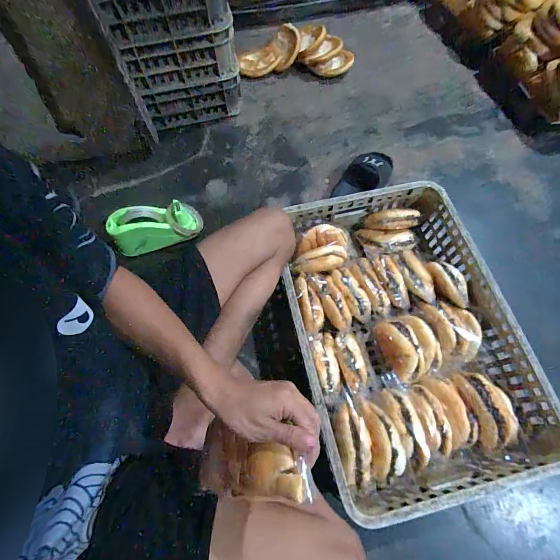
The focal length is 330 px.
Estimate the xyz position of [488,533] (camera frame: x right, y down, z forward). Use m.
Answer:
(0.423, 0.513, 0.697)

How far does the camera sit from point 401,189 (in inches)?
31.94

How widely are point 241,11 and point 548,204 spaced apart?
4.396ft

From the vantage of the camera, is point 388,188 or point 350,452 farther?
point 388,188

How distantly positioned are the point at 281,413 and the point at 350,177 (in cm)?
84.3

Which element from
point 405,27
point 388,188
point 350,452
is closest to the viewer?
point 350,452

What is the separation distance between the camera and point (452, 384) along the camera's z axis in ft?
2.277

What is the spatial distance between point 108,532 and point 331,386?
420mm

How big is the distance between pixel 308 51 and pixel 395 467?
1276 mm

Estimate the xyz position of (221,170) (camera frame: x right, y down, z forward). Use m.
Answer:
(-0.183, -0.350, 1.049)

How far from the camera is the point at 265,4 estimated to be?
132.1 centimetres

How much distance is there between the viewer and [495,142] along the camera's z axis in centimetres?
111.1

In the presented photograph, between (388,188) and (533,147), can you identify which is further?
(533,147)

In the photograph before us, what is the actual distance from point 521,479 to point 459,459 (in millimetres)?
123

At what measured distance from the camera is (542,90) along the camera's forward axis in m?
1.029

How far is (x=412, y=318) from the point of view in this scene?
0.764 meters

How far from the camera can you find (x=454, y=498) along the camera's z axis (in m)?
0.564

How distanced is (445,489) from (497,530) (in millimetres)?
229

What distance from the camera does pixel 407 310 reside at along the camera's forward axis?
0.796 meters

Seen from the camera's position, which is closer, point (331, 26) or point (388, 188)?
point (388, 188)

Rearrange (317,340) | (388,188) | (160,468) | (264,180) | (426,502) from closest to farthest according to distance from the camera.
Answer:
(160,468)
(426,502)
(317,340)
(388,188)
(264,180)

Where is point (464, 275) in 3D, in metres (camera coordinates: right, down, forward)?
(0.432, -0.012, 0.775)

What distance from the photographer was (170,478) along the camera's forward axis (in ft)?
1.544
